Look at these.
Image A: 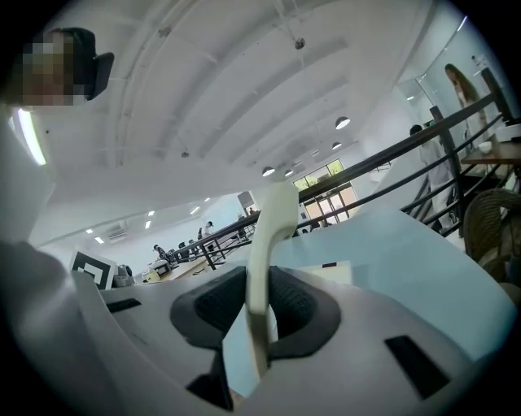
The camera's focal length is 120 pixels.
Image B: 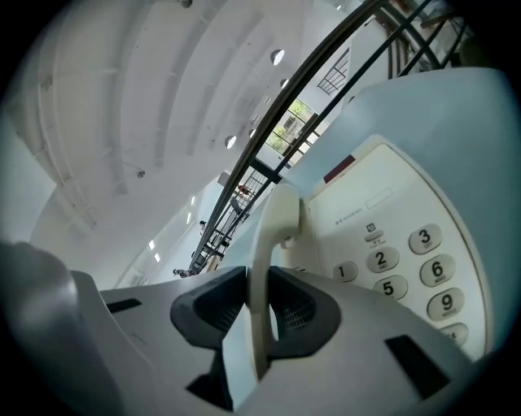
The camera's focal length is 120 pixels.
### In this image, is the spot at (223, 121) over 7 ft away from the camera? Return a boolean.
True

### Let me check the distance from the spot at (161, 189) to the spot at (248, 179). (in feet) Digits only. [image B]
13.8

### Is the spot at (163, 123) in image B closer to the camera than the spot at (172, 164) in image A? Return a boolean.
True

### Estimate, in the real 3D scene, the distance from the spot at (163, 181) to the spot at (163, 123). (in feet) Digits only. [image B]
5.9

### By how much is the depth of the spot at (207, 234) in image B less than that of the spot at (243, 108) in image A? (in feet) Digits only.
5.0

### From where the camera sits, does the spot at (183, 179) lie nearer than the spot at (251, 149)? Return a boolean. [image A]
True

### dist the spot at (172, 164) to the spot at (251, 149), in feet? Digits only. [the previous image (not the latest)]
10.2

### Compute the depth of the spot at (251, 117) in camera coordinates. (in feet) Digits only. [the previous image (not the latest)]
11.0

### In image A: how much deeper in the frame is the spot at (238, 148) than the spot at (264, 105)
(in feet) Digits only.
5.3

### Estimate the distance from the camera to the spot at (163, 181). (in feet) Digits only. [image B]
11.1

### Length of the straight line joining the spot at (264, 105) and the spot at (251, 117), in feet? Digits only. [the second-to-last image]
1.8

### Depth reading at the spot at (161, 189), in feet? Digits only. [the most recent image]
10.6

